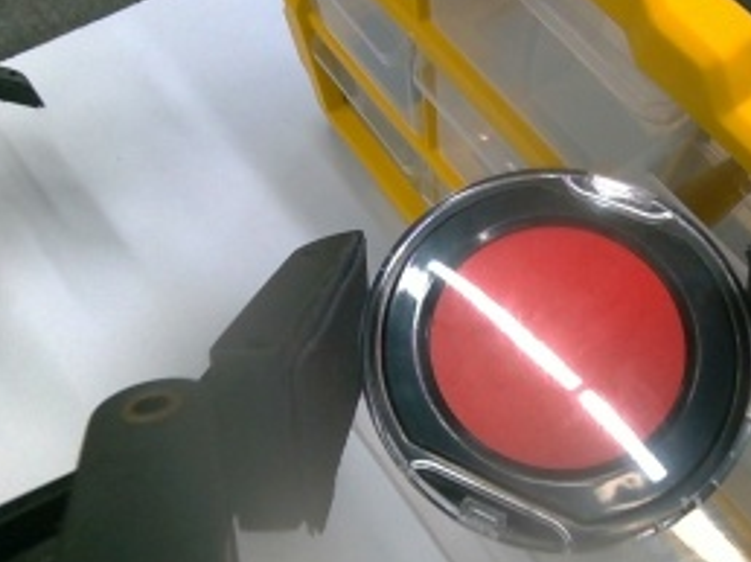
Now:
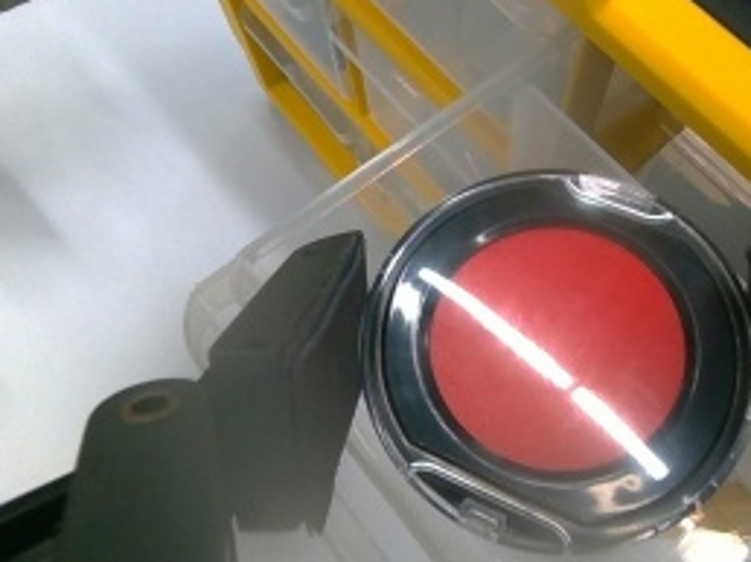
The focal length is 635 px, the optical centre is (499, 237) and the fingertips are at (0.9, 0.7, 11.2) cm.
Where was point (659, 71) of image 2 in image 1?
out of view
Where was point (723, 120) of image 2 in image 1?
out of view
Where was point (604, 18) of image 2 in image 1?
[728, 123]
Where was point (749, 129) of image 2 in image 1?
out of view
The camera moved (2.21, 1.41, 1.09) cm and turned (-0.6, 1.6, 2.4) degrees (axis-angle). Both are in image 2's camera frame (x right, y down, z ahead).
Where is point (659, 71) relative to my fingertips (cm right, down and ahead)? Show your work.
Same point in image 1: out of view, so can't triangulate
Estimated depth ≈ 11.3 cm
Right of the camera = (x - centre x) × depth / focal length = (659 - 499) × 11.3 / 635 = 2.8 cm
Down from the camera = (y - centre y) × depth / focal length = (71 - 237) × 11.3 / 635 = -3.0 cm
Offset = (right, down, depth) - fingertips = (2.8, -3.0, 11.3) - (0.9, 0.7, 11.2) = (1.9, -3.7, 0.1) cm
Between the fingers? no
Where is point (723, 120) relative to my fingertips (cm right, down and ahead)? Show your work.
Same point in image 1: out of view, so can't triangulate
Estimated depth ≈ 10.9 cm
Right of the camera = (x - centre x) × depth / focal length = (723 - 499) × 10.9 / 635 = 3.8 cm
Down from the camera = (y - centre y) × depth / focal length = (120 - 237) × 10.9 / 635 = -2.0 cm
Offset = (right, down, depth) - fingertips = (3.8, -2.0, 10.9) - (0.9, 0.7, 11.2) = (2.9, -2.7, -0.3) cm
Between the fingers? no
